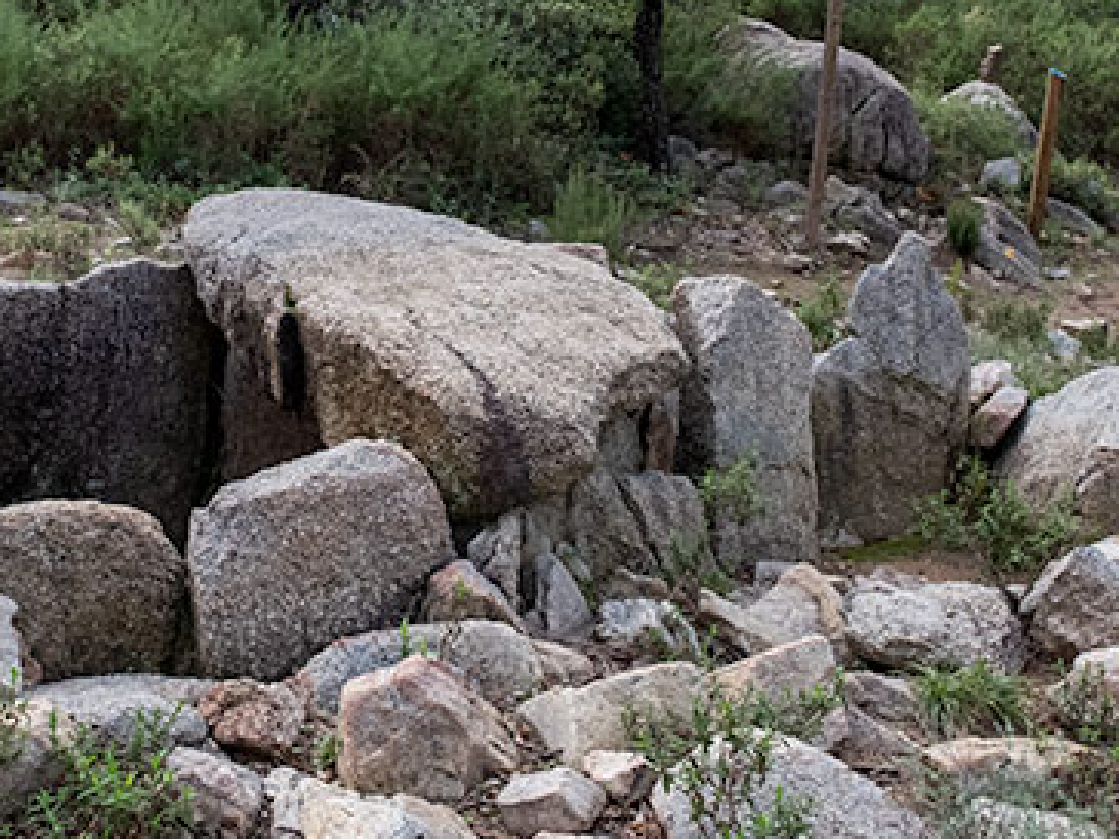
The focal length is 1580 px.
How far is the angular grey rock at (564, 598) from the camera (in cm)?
440.6
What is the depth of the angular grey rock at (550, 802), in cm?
325.0
